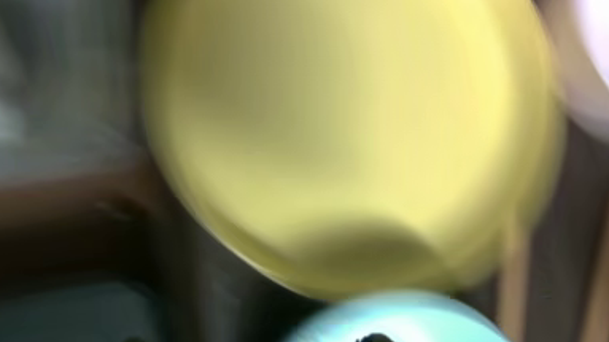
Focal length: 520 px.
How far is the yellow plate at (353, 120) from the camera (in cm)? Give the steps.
True span ≈ 18.4 cm
Edge pixels: (145, 99), (550, 89)
Apparent span = √((550 − 145)² + (99 − 89)²) = 405 px
Depth = focal length × true span / apparent span = 520 × 18.4 / 405 = 23.6 cm
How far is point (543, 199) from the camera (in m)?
0.259
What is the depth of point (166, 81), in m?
0.229
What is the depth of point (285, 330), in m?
0.233
